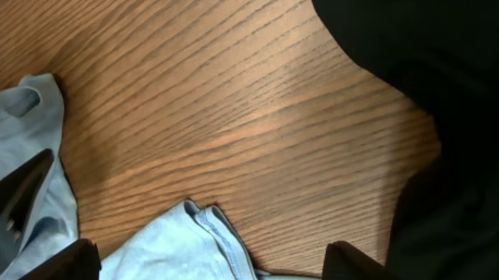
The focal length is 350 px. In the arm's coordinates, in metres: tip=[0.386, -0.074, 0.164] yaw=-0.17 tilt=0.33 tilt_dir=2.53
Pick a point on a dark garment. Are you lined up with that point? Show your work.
Dark garment: pixel (437, 4)
Going straight down, the gripper lands at: (283, 112)
Gap right in the picture ~ 0.080 m
Gap up in the picture ~ 0.071 m
Picture right, in the arm's axes = (cos(yaw), sin(yaw)) = (cos(-0.17), sin(-0.17)) = (0.986, -0.169)
Picture up, in the arm's axes = (-sin(yaw), cos(yaw)) = (0.169, 0.986)
Move = gap right * picture right + gap up * picture up = 0.080 * (0.986, -0.169) + 0.071 * (0.169, 0.986) = (0.091, 0.056) m
Target = tip + move = (0.386, -0.074) + (0.091, 0.056) = (0.477, -0.018) m
Length of the move = sqrt(0.091**2 + 0.056**2) = 0.107 m
Lined up (within 0.02 m)? 0.107 >= 0.02, so no
